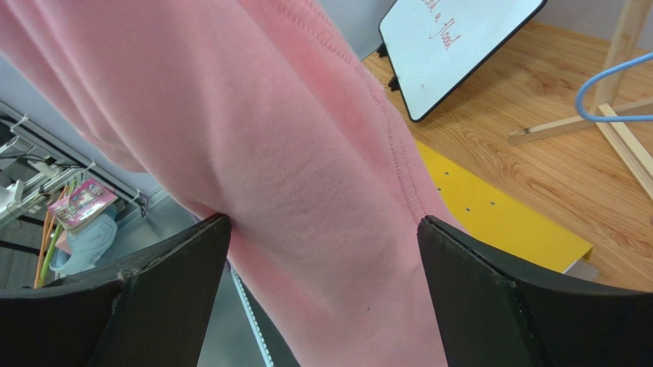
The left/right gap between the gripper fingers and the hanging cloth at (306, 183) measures 0.005 m left.
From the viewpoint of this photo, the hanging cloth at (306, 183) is 0.125 m away.
